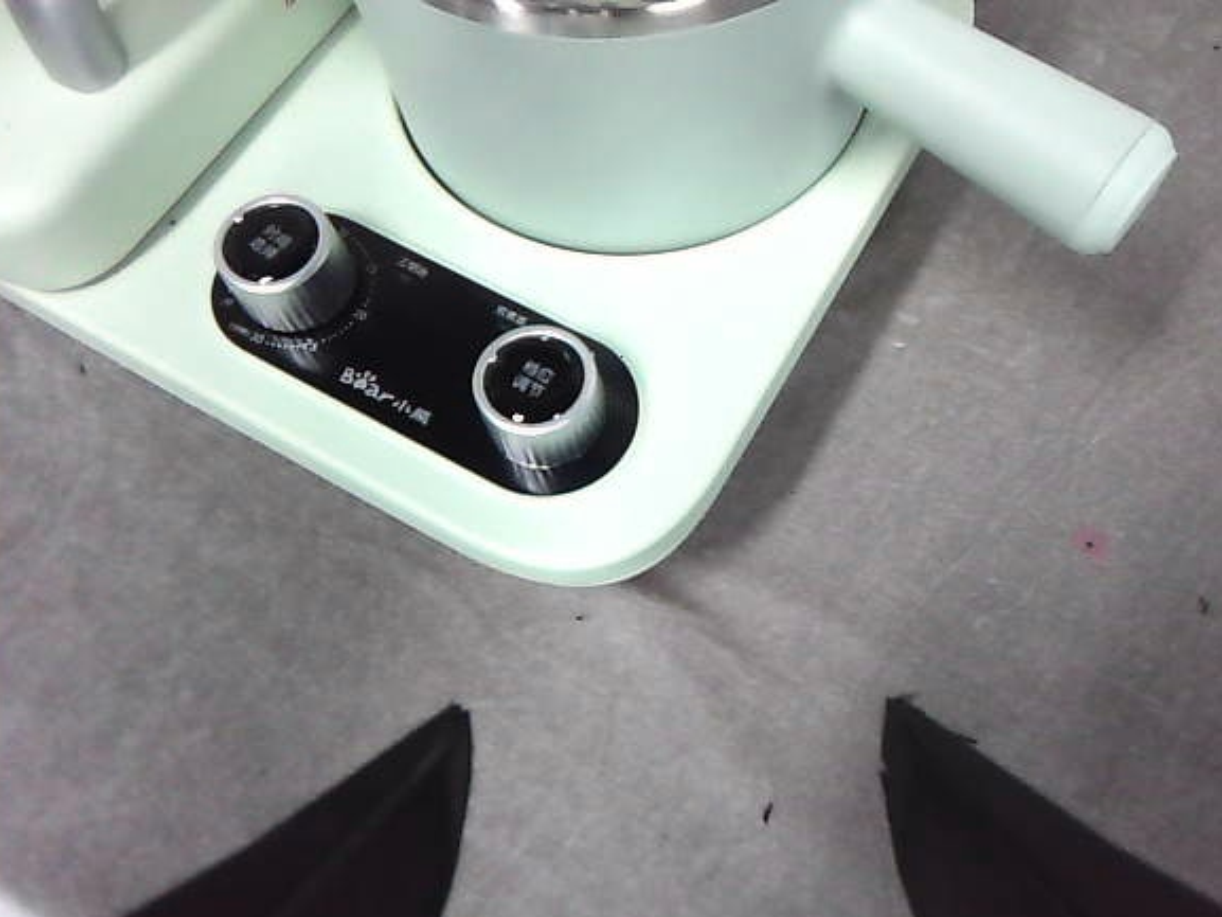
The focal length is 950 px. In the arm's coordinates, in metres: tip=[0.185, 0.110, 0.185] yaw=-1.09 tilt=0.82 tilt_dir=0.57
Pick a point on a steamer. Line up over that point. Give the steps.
Steamer: pixel (613, 126)
Spot straight below the gripper: (722, 858)
Error right in the picture ~ -0.020 m
Error up in the picture ~ 0.158 m
Picture right, in the arm's axes = (cos(yaw), sin(yaw)) = (cos(-1.09), sin(-1.09)) = (0.462, -0.887)
Picture up, in the arm's axes = (-sin(yaw), cos(yaw)) = (0.887, 0.462)
Move = error right * picture right + error up * picture up = -0.020 * (0.462, -0.887) + 0.158 * (0.887, 0.462) = (0.131, 0.091) m
Target = tip + move = (0.185, 0.110) + (0.131, 0.091) = (0.316, 0.201) m
Length of the move = sqrt(0.131**2 + 0.091**2) = 0.160 m
Lined up already (within 0.02 m)? 0.160 >= 0.02, so no
